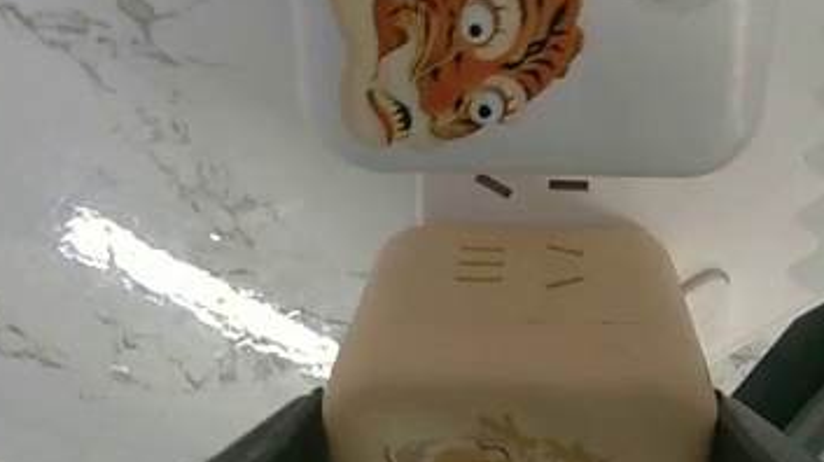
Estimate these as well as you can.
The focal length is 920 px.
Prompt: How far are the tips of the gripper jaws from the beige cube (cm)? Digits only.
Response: 2

